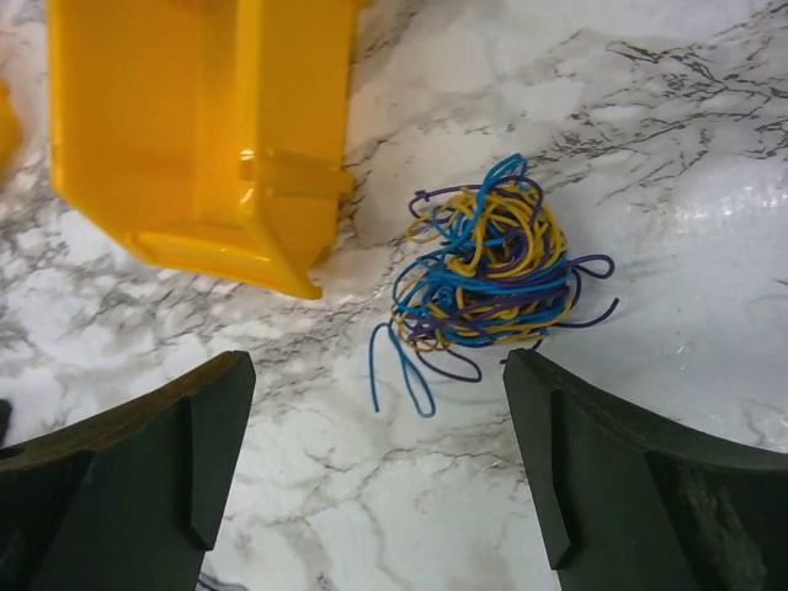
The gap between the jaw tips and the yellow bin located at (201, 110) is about 8.0 inches.
